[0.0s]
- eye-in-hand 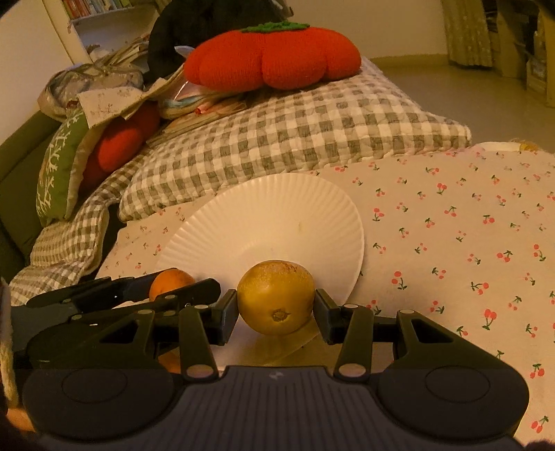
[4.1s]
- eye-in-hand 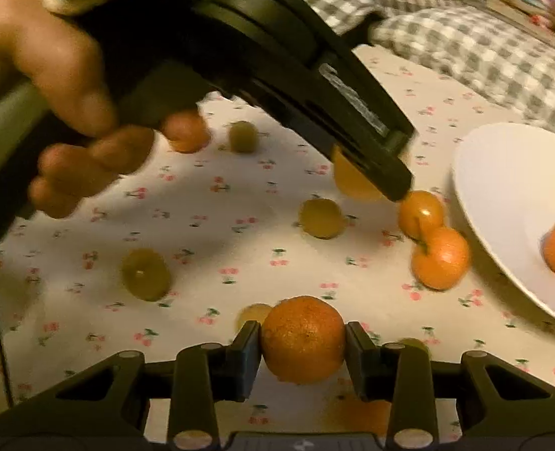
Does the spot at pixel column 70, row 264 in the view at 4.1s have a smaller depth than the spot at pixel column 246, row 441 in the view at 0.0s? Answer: No
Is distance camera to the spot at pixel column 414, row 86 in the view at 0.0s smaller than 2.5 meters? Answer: Yes
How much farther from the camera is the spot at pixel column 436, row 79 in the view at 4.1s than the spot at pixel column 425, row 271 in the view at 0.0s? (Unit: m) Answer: 0.197 meters
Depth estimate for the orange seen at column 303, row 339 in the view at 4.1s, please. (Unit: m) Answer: Approximately 0.123 meters
